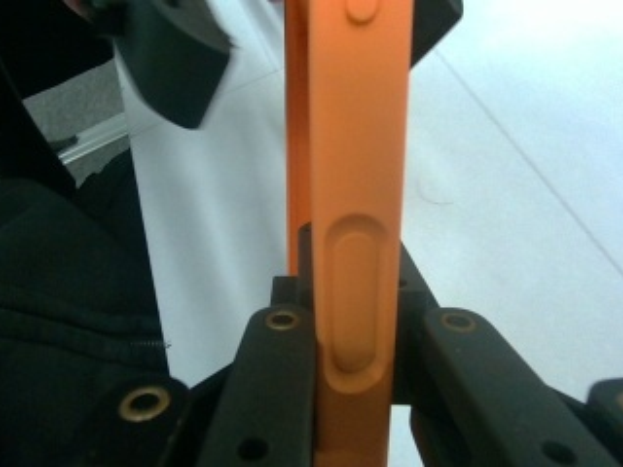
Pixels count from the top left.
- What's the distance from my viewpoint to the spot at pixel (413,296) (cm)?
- 8.4 cm
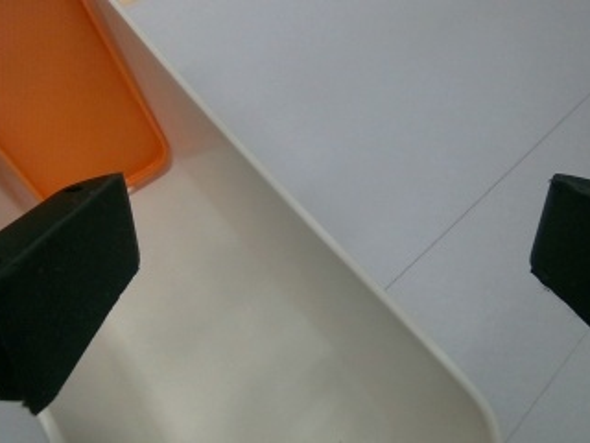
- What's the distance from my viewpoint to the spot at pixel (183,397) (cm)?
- 19.4 cm
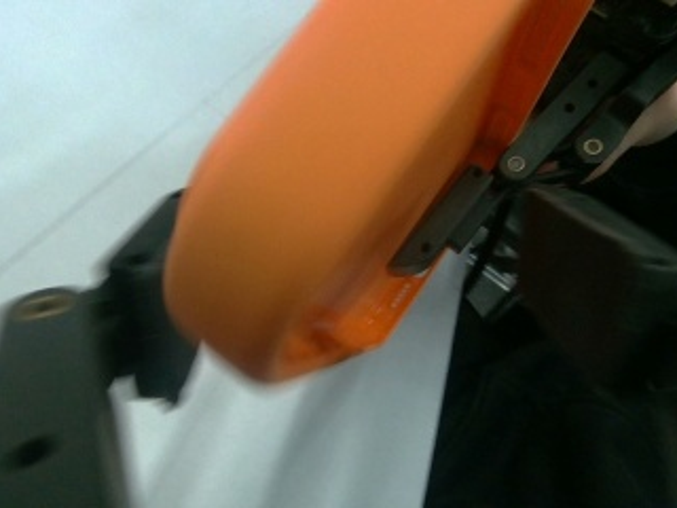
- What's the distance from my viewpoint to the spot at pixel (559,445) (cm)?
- 24.6 cm
